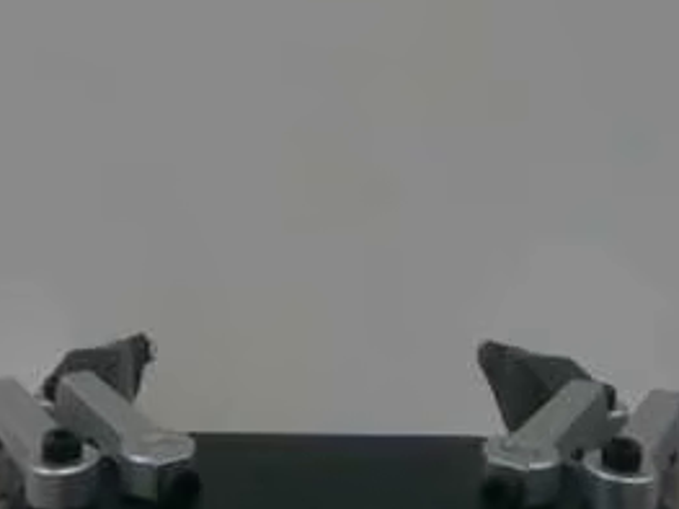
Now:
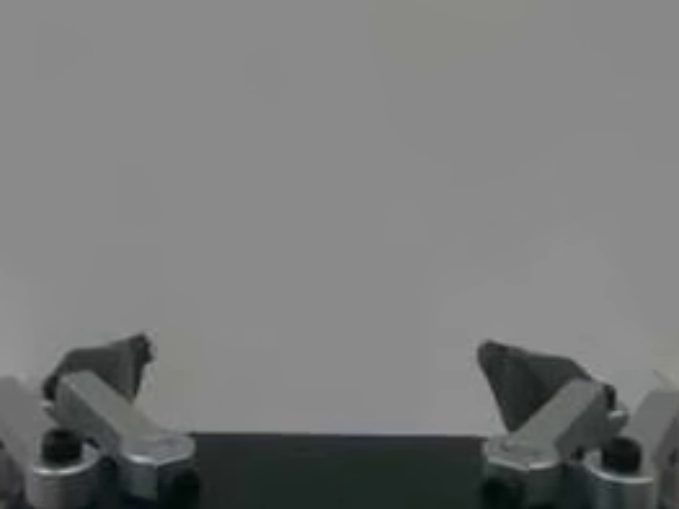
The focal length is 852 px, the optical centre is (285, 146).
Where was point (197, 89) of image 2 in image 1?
[235, 101]
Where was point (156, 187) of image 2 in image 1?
[192, 201]
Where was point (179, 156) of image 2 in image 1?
[216, 170]
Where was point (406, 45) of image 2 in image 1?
[450, 56]
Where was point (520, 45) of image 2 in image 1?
[567, 56]
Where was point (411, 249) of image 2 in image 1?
[455, 266]
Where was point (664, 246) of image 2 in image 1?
out of view
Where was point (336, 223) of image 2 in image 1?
[377, 239]
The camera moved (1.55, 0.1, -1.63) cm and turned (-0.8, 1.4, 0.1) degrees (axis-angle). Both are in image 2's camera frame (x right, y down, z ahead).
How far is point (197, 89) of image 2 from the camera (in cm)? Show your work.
Match in image 1: (235, 101)
Lens distortion: small
With the camera's turn undone = (235, 101) rotated by (0.8, -1.4, -0.1) degrees = (214, 89)
Parallax in x = 214 - 197 = 17 px
Pixels from centre = 214 - 285 = -71 px
Depth = (focal length × move right - pixels from centre × move ahead) / parallax = (852 × 1.55 - (-71) × (-1.63)) / 17 = (1320.6 - 115.73) / 17 = 1204.87 / 17 = 70.9 cm
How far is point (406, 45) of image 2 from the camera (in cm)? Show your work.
Match in image 1: (450, 56)
Lens distortion: small
With the camera's turn undone = (450, 56) rotated by (0.8, -1.4, -0.1) degrees = (429, 44)
Parallax in x = 429 - 406 = 23 px
Pixels from centre = 429 - 285 = 144 px
Depth = (focal length × move right - pixels from centre × move ahead) / parallax = (852 × 1.55 - 144 × (-1.63)) / 23 = (1320.6 - (-234.72)) / 23 = 1555.32 / 23 = 67.6 cm
